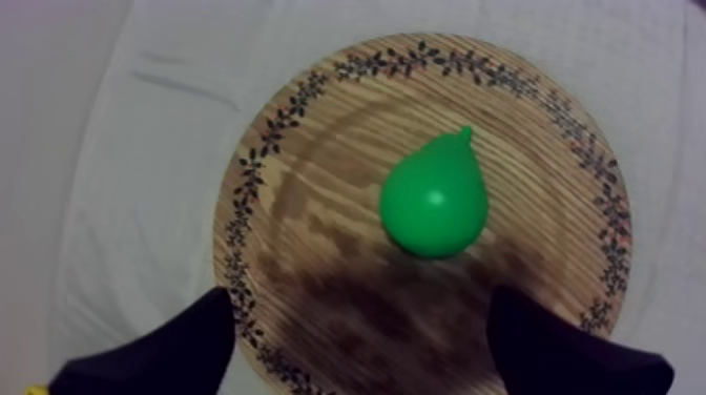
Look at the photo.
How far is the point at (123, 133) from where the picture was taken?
39.2 centimetres.
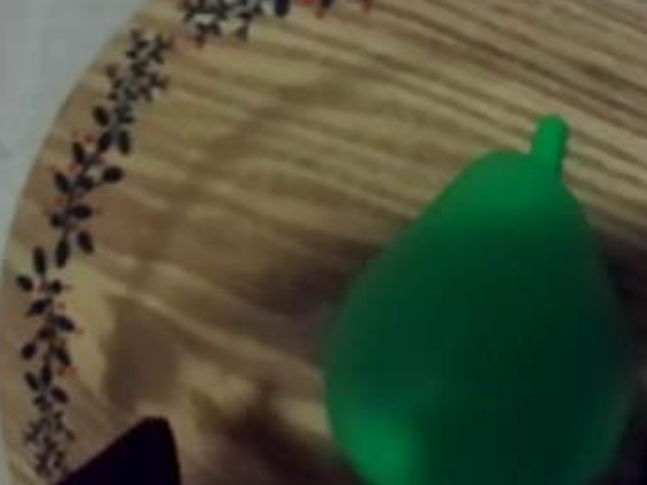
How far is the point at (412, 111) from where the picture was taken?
19.1 centimetres.
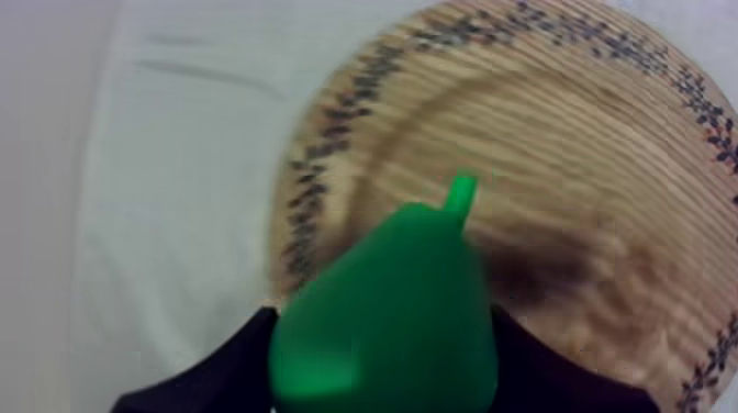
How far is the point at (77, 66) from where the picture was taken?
28.8 centimetres.
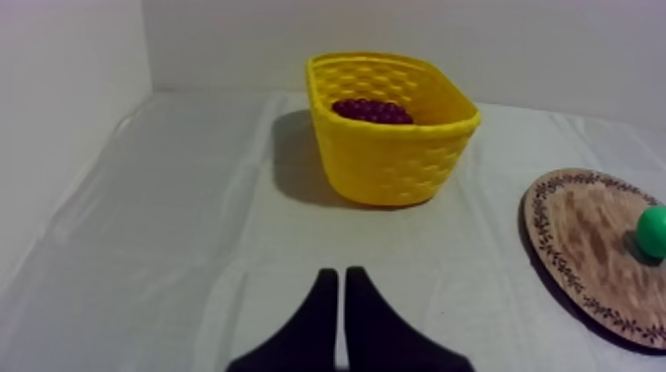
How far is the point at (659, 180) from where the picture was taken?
48.7 centimetres.
